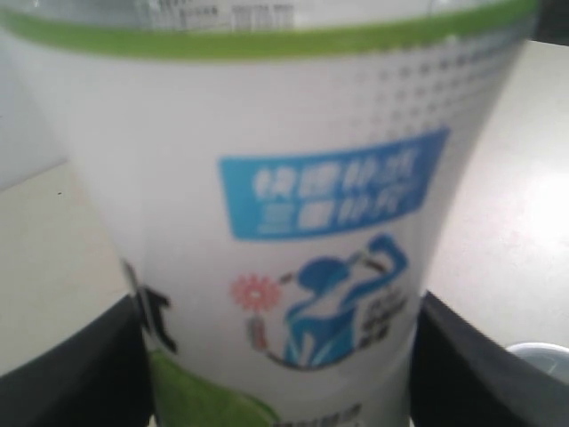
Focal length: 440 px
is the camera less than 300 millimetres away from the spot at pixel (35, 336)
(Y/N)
Y
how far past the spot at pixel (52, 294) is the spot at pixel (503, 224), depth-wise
55 millimetres
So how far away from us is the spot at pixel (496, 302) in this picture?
202 millimetres
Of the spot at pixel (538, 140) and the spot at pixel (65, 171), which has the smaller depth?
The spot at pixel (65, 171)
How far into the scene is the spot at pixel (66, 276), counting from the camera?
208 millimetres
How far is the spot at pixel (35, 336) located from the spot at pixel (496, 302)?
200 millimetres
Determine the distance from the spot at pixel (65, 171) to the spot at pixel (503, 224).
271 millimetres
